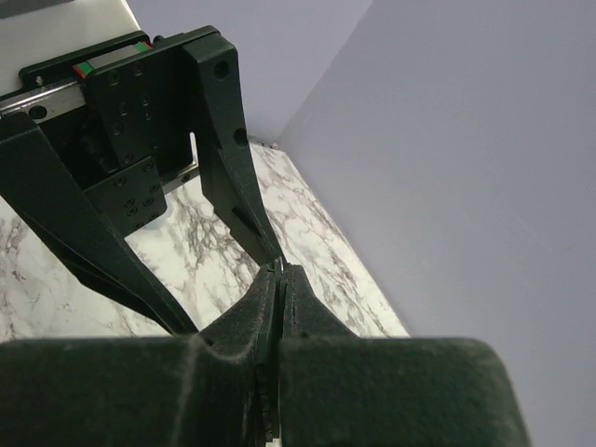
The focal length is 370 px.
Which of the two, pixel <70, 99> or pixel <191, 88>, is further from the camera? pixel <191, 88>
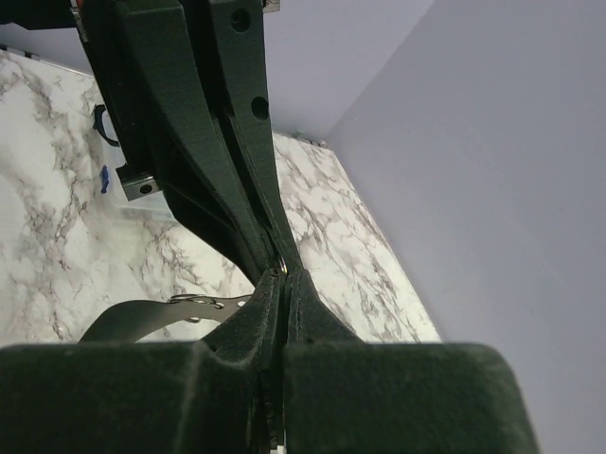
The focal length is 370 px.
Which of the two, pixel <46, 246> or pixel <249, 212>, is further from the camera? pixel <46, 246>
